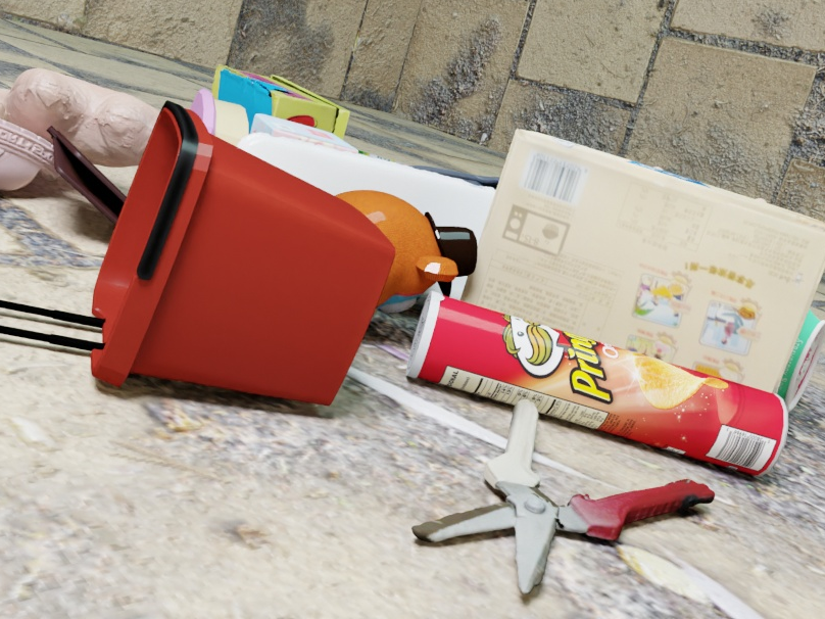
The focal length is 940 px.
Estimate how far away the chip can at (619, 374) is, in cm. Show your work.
Opposite edges: (414, 331), (785, 444)
Real size across the view ≈ 22.7 cm
Size in pixels = √((785 - 414)² + (444 - 331)²) = 388 px
Distance = focal length × real size / size in pixels = 940 × 22.7 / 388 = 55.0 cm
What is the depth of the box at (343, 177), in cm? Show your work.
Opposite edges: (238, 141), (488, 211)
Real size across the view ≈ 19.4 cm
Size in pixels = √((488 - 238)² + (211 - 141)²) = 260 px
Distance = focal length × real size / size in pixels = 940 × 19.4 / 260 = 70.1 cm
